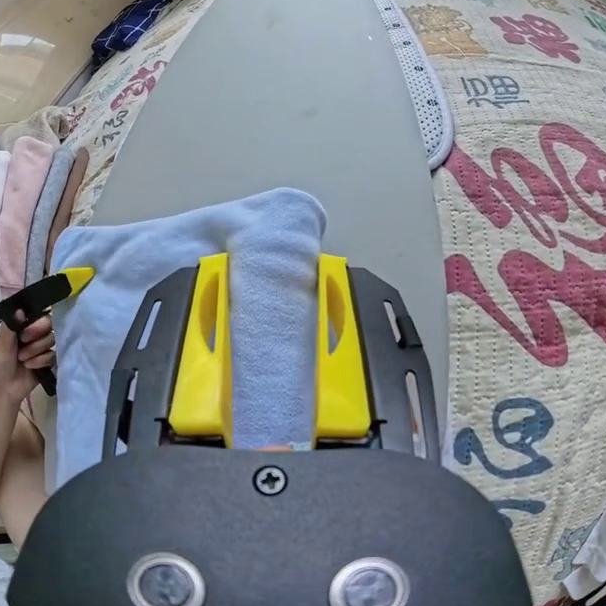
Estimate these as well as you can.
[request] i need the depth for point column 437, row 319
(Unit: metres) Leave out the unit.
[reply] 0.211
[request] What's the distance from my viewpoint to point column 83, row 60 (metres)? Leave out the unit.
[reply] 0.848
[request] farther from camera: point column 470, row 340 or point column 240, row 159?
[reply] point column 240, row 159
